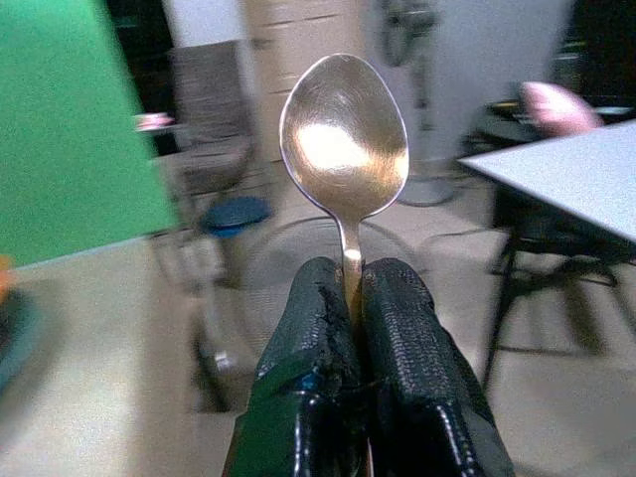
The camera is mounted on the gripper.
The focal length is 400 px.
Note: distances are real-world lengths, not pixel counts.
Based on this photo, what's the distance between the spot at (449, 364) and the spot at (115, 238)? 51.8 centimeters
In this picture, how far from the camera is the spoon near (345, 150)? 12.1 centimeters
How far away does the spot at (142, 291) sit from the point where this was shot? 42.2 centimeters
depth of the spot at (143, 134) 46.4 centimeters
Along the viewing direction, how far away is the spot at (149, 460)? 30.7 centimeters
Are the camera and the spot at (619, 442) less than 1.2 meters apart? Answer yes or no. yes
